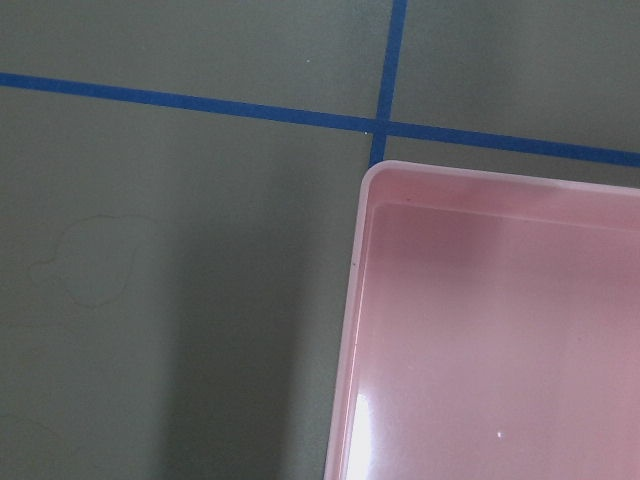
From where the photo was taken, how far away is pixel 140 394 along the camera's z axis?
0.345 m

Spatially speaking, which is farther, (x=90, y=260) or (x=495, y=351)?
(x=90, y=260)

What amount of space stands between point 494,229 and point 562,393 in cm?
12.3

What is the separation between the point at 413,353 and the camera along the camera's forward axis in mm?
328

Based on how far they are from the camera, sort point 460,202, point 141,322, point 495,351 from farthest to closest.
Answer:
point 141,322
point 495,351
point 460,202

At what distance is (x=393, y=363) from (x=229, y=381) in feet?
0.395

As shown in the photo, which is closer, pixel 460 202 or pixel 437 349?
pixel 460 202

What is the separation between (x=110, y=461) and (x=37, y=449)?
58 millimetres

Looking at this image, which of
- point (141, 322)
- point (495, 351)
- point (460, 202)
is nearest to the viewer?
point (460, 202)

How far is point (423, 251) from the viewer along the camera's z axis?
1.077 feet

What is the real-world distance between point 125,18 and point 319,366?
298 millimetres

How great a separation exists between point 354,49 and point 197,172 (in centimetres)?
14.6

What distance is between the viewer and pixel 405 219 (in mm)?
330

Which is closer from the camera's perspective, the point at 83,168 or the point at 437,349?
the point at 437,349

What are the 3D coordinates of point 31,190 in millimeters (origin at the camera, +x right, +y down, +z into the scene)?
(-221, -37, 352)

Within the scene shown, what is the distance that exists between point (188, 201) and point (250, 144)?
6.3cm

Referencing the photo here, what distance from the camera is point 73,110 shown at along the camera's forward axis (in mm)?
351

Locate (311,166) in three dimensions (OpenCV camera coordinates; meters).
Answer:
(-0.007, -0.053, 0.338)

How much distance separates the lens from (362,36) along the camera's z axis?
33.6cm

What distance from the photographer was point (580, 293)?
1.055 feet

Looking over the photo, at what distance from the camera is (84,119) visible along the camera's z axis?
0.350 m

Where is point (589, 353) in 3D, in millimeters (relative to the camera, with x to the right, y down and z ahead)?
(186, 80, 321)

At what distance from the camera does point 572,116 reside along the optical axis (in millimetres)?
326
